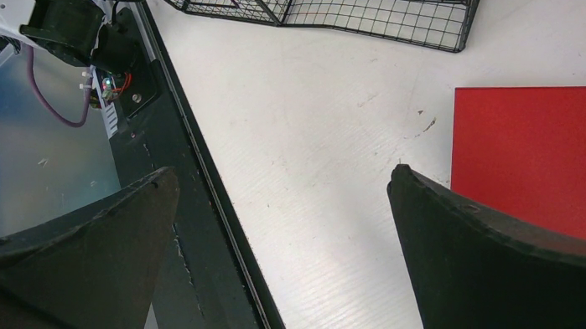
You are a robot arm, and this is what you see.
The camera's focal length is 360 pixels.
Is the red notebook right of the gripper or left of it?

right

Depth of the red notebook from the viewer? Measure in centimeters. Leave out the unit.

29.2

